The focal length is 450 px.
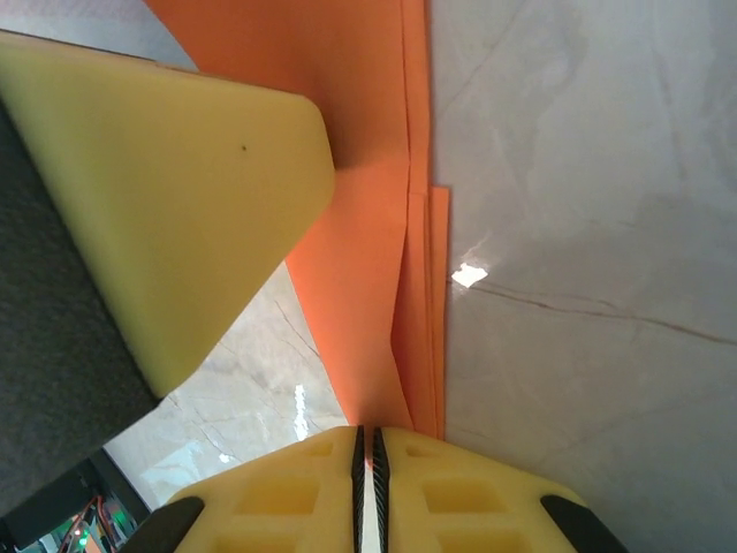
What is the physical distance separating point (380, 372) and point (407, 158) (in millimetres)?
40

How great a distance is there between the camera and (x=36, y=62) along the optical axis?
1.38 inches

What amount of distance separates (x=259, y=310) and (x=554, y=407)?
7.1cm

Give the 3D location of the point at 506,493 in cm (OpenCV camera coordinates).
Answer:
(2.0, 3.1, 6.4)

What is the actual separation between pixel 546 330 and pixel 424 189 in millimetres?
26

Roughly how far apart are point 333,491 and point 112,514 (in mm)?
376

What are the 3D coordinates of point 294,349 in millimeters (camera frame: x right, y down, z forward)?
(-16, 17, 106)

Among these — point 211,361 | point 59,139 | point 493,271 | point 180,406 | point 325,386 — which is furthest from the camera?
point 180,406

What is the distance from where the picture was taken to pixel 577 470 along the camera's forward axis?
0.066 metres

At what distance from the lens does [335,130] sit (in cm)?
7.0

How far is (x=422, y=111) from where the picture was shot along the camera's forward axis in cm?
6.1

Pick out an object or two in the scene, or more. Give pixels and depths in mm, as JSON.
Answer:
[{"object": "orange paper", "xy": [357, 173], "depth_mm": 70}]

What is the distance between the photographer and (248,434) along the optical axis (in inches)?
5.61

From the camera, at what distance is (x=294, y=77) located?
72 millimetres

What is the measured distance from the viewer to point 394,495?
0.064 meters

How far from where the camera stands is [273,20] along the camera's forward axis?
2.76 inches

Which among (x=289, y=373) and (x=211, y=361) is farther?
(x=211, y=361)

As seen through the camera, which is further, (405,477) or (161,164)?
(405,477)
